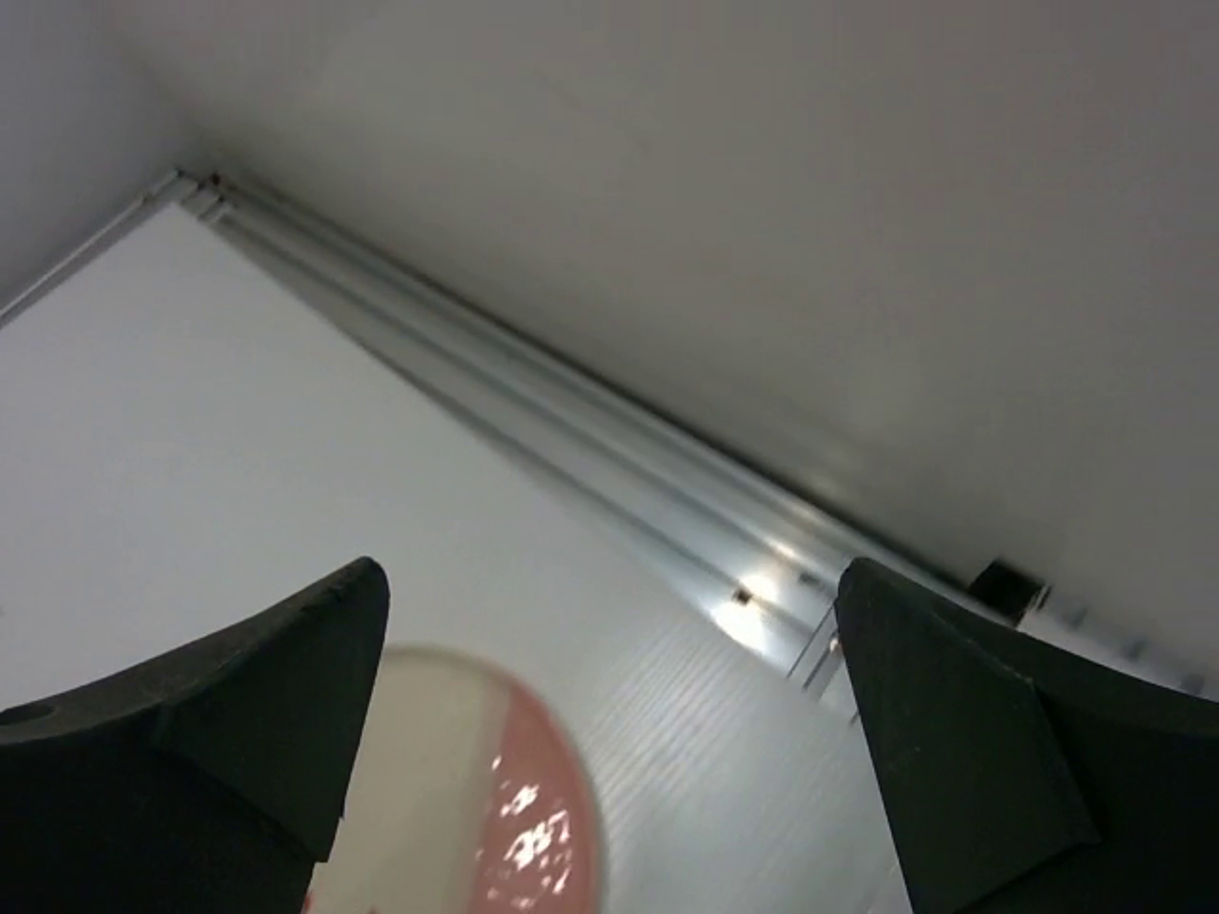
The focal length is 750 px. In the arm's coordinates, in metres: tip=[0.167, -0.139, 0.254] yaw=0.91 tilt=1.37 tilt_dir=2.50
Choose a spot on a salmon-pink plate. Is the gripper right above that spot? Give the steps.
Salmon-pink plate: at (467, 819)
Where the gripper would land: (662, 768)
Offset right in the picture ≈ -0.097 m
Offset up in the picture ≈ -0.022 m
Picture right, in the arm's axes = (cos(yaw), sin(yaw)) = (cos(0.91), sin(0.91)) = (0.614, 0.790)
Picture up, in the arm's axes = (-sin(yaw), cos(yaw)) = (-0.790, 0.614)
Move = offset right * picture right + offset up * picture up = -0.097 * (0.614, 0.790) + (-0.022) * (-0.790, 0.614) = (-0.042, -0.090) m
Goal = tip + move = (0.167, -0.139) + (-0.042, -0.090) = (0.125, -0.229) m
Length of the move = sqrt((-0.042)^2 + (-0.090)^2) = 0.099 m
Lined up (within 0.02 m)? 0.099 >= 0.02, so no
